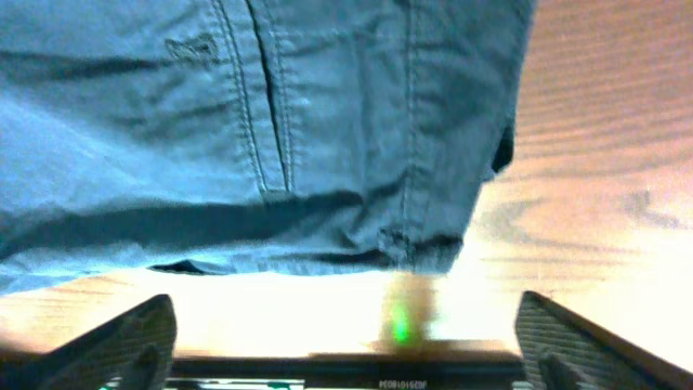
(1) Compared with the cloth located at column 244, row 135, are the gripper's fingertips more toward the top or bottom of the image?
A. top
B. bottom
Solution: B
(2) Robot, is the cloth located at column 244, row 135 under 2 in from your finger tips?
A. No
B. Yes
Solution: A
